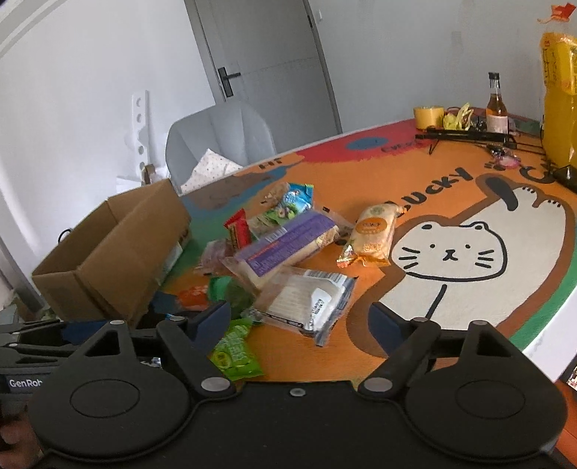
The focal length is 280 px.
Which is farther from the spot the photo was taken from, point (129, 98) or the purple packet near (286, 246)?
Point (129, 98)
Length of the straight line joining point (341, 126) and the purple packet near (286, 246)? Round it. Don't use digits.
Two hundred seven centimetres
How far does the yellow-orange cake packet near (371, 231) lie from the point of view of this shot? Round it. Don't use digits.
Twenty-six centimetres
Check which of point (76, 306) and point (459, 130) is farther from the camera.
Point (459, 130)
